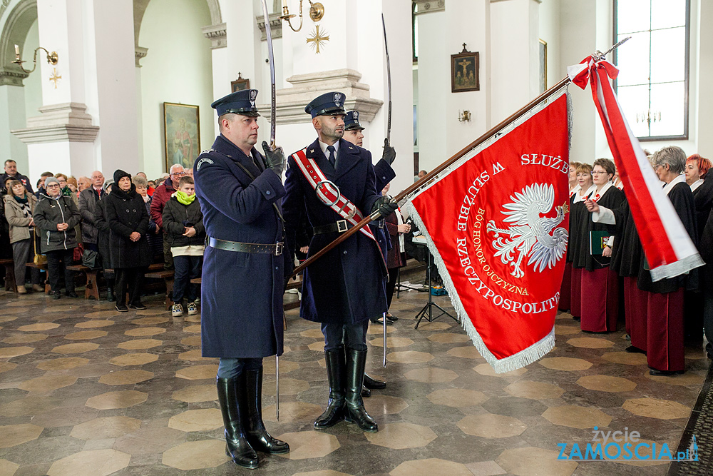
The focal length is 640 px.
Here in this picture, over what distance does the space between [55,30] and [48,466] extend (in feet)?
24.4

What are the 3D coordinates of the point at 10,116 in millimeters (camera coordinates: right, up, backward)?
(-8481, 2970, -15609)

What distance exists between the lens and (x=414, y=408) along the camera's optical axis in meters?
3.69

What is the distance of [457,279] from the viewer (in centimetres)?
326

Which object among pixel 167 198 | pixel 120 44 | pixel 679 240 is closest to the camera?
pixel 679 240

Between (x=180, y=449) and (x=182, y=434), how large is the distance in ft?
0.69

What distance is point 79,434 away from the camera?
340cm

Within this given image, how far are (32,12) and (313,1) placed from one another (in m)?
11.6

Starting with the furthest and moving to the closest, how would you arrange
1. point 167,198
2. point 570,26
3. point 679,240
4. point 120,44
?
point 570,26
point 120,44
point 167,198
point 679,240

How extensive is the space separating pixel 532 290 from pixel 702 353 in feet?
8.09

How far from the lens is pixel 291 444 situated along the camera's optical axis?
319 cm

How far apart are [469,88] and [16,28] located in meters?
11.6

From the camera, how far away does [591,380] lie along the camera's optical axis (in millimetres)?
4145

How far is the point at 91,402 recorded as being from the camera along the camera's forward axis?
12.8 ft

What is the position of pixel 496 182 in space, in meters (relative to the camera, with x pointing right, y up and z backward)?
(0.71, 0.28, -3.21)

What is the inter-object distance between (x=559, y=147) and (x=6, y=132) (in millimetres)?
15713

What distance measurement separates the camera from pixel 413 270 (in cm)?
920

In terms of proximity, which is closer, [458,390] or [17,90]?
[458,390]

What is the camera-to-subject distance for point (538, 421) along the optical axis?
3.46 metres

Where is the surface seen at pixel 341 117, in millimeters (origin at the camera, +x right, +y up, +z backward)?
(-79, 648, -3426)

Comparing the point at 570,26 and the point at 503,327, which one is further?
the point at 570,26

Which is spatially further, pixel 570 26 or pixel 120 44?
pixel 570 26

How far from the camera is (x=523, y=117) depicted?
3.20 m
